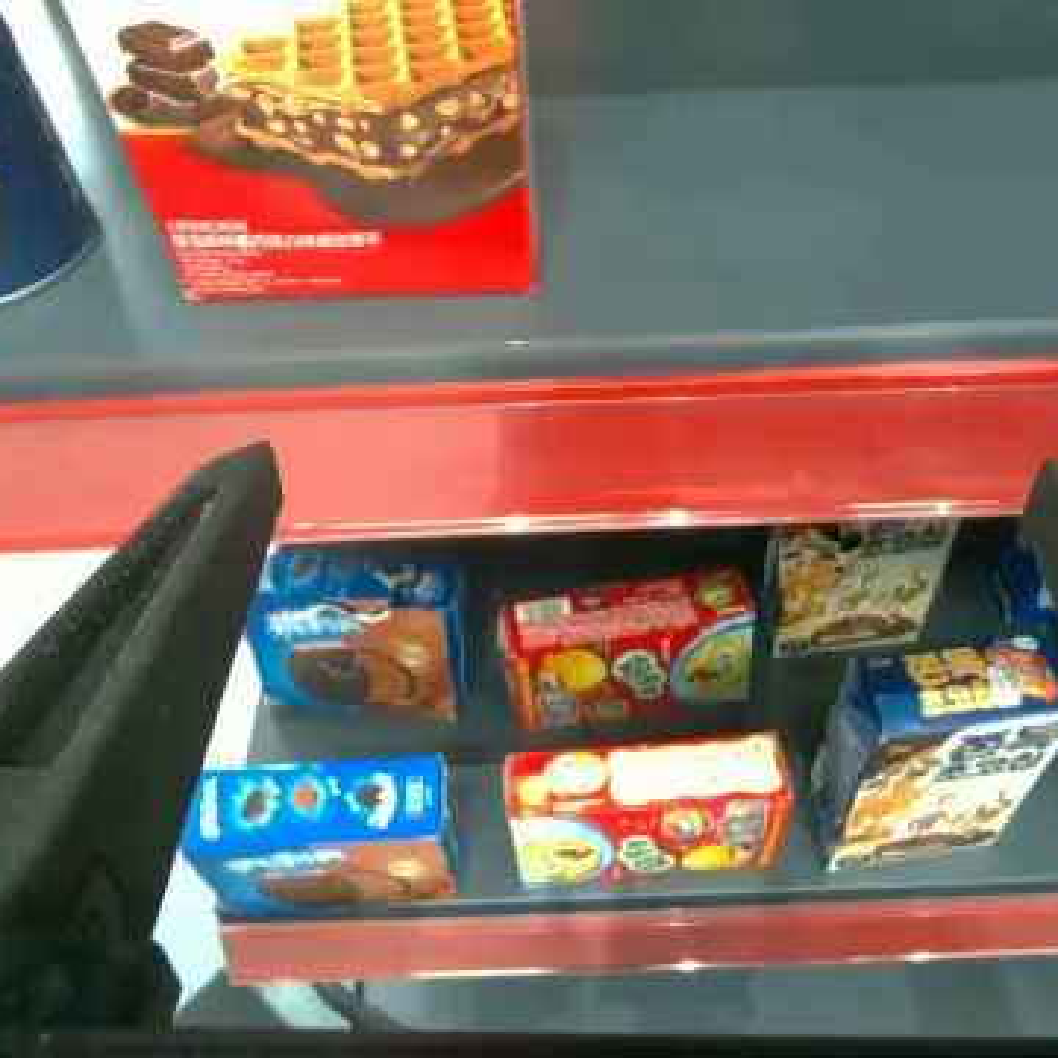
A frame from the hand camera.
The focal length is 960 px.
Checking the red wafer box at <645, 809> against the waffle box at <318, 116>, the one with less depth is the waffle box.
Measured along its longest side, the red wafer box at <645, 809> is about fifteen centimetres.
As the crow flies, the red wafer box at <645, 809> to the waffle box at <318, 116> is thirty-nine centimetres.
